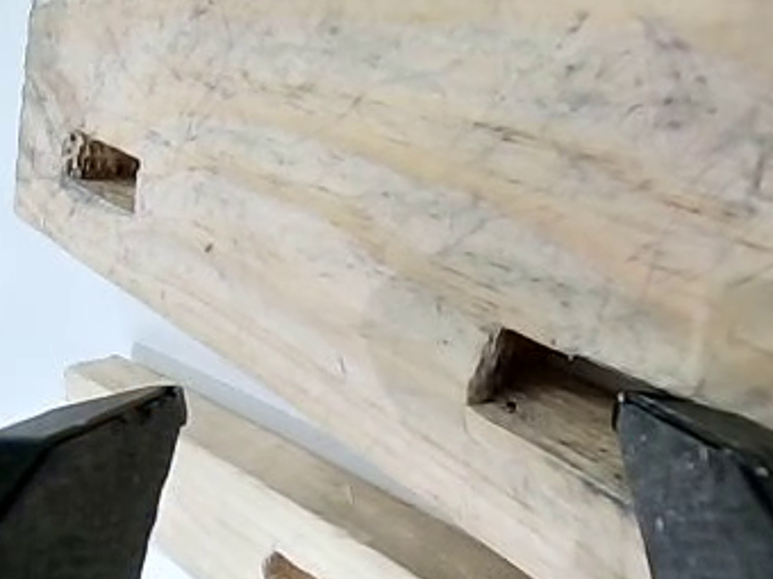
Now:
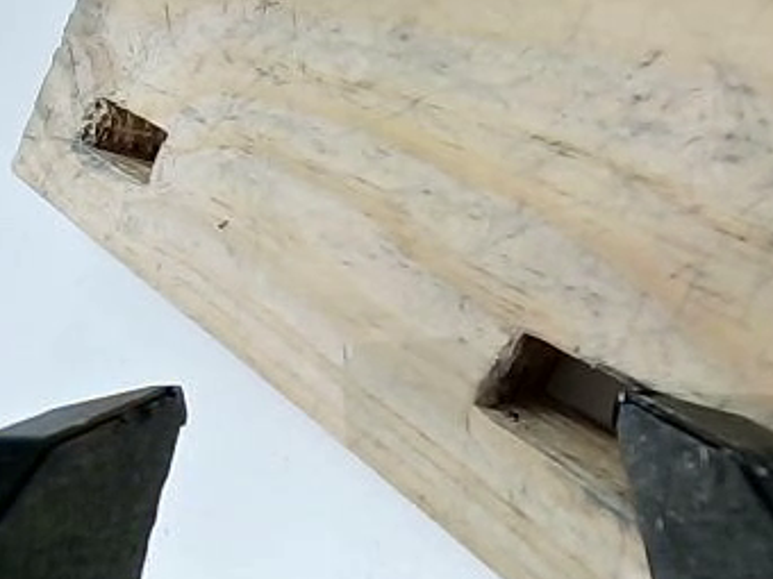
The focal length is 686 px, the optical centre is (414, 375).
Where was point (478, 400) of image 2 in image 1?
moved
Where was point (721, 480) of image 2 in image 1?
on the gripper
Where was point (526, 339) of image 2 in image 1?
moved
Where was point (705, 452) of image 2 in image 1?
on the gripper
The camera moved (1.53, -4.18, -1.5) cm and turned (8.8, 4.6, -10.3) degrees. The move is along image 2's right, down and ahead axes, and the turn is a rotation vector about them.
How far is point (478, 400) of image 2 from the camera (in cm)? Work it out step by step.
Same point in image 1: it moved, so can't triangulate
Depth ≈ 11.3 cm
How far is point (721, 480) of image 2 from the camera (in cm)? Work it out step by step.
Same point in image 1: it moves with the camera, so can't triangulate
Depth ≈ 6.8 cm
